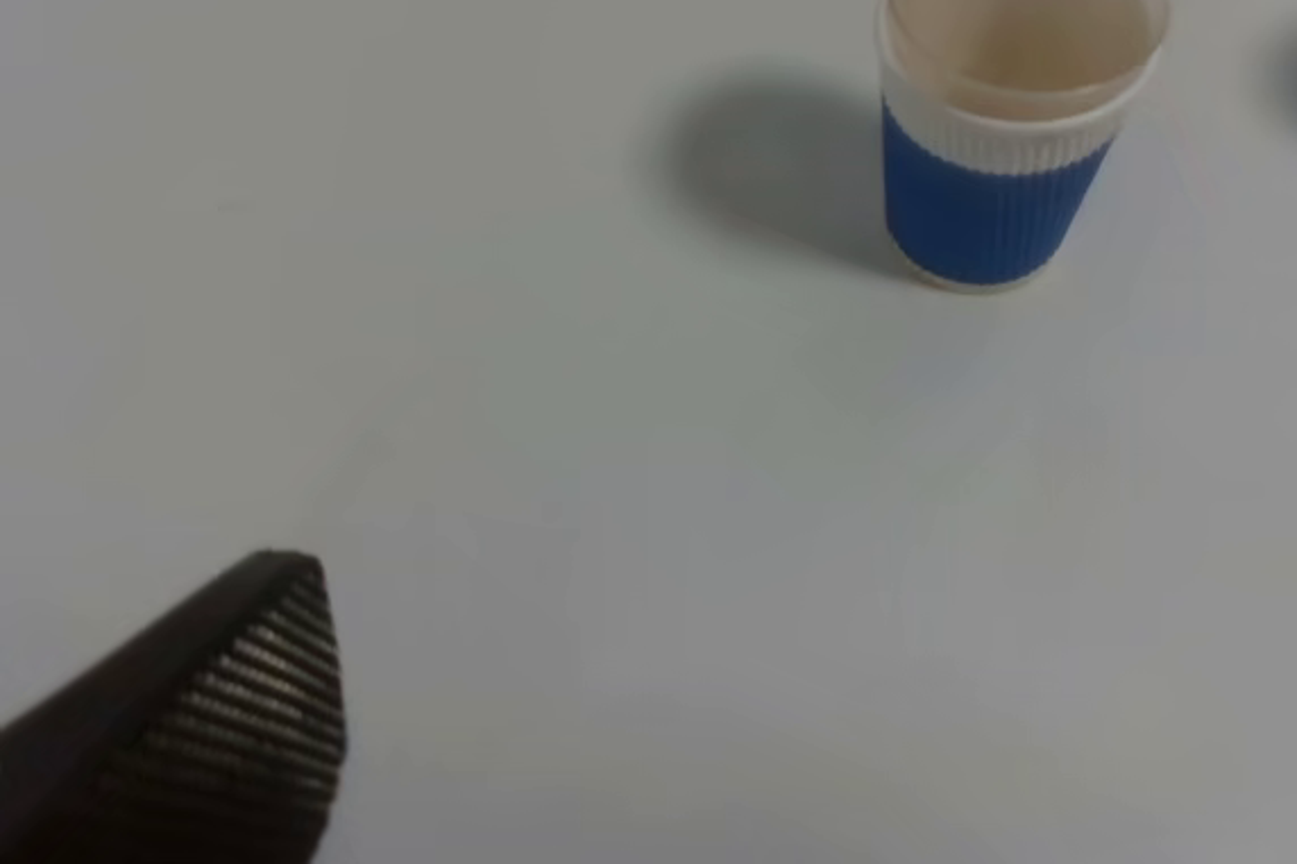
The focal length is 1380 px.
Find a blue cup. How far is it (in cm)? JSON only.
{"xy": [989, 159], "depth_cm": 22.7}
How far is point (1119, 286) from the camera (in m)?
0.267
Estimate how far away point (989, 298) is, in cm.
26.6
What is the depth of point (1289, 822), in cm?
21.2
